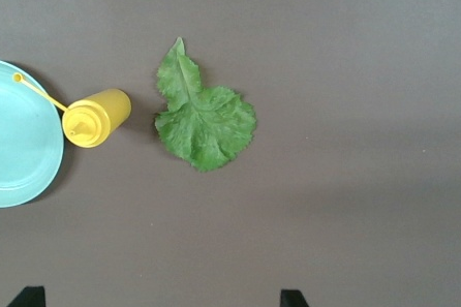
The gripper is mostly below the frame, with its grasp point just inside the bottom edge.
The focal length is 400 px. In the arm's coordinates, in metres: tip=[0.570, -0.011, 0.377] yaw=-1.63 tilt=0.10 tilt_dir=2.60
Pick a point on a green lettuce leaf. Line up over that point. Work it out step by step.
Green lettuce leaf: at (207, 124)
Spot straight below the gripper: (194, 140)
Gap right in the picture ≈ 0.016 m
Gap up in the picture ≈ 0.022 m
Picture right, in the arm's axes = (cos(yaw), sin(yaw)) = (cos(-1.63), sin(-1.63)) = (-0.059, -0.998)
Picture up, in the arm's axes = (-sin(yaw), cos(yaw)) = (0.998, -0.059)
Move = gap right · picture right + gap up · picture up = 0.016 · (-0.059, -0.998) + 0.022 · (0.998, -0.059) = (0.021, -0.017) m
New position = tip + move = (0.570, -0.011) + (0.021, -0.017) = (0.591, -0.028) m
Distance to move = √(0.021² + (-0.017)²) = 0.027 m
Lined up already (within 0.02 m)? 0.027 ≥ 0.02, so no
